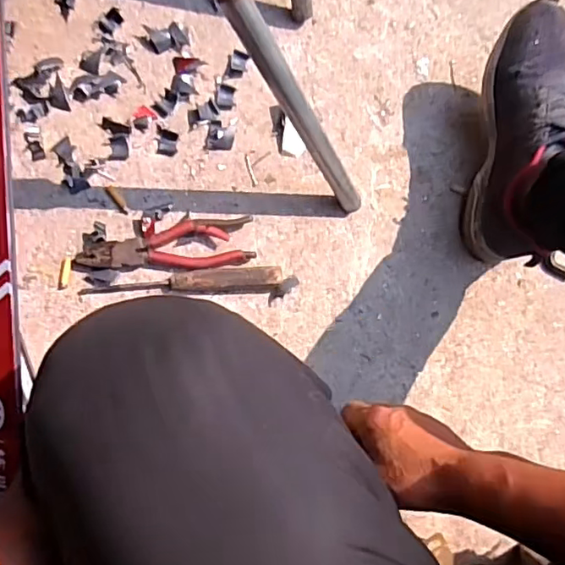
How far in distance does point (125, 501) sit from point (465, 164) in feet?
2.006

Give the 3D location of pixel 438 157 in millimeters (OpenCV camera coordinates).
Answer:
(192, -153, 698)

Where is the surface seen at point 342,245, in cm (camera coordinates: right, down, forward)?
(7.1, -4.4, 68.1)

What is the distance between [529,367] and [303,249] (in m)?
0.319

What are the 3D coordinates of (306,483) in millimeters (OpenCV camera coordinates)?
(10, 81, 228)

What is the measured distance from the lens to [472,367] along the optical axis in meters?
0.695

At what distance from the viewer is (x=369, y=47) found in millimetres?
692

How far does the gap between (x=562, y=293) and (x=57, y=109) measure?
64.5 cm

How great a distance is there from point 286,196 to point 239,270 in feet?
0.354

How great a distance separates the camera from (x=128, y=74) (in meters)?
0.656

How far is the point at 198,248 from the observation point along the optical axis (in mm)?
660

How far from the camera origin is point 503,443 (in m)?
0.692

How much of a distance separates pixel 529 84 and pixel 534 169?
9.3cm

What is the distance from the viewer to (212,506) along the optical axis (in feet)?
0.673

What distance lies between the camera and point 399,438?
43.4 centimetres

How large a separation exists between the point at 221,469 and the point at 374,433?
269 mm

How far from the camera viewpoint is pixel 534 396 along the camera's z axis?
0.702m

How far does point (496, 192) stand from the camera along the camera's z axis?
63.2 cm
